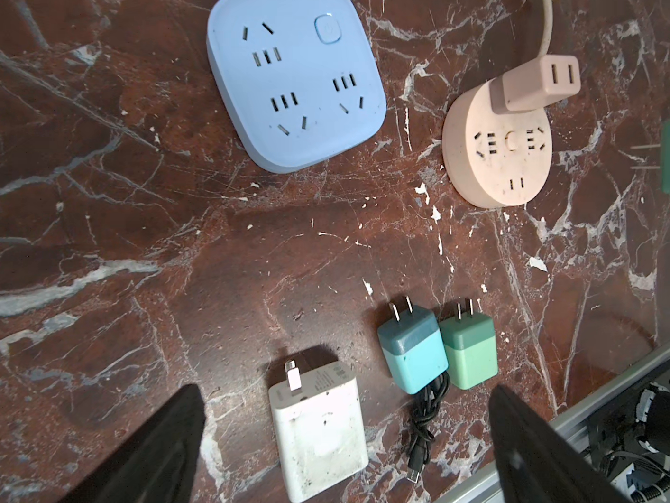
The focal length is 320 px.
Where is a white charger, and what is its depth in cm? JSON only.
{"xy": [316, 411], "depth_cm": 19.5}
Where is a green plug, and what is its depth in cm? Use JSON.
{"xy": [468, 332], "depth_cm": 25.1}
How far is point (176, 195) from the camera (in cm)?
19.4
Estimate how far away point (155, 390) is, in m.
0.189
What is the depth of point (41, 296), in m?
0.168
